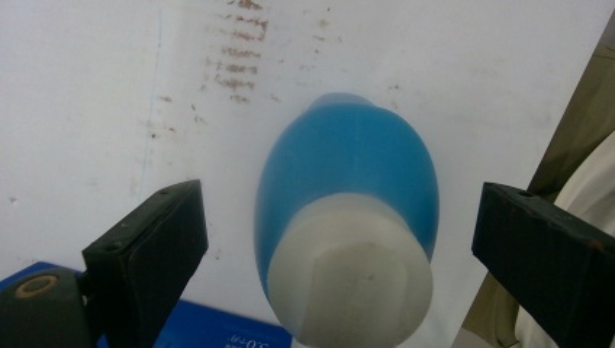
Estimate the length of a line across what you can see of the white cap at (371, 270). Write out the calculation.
Physical span ~ 3.1 cm
Edge pixels: (269, 270), (430, 270)
Span in pixels = 430 - 269 = 161 px
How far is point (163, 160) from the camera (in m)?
0.258
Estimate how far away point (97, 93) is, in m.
0.249
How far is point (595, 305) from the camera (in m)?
0.061
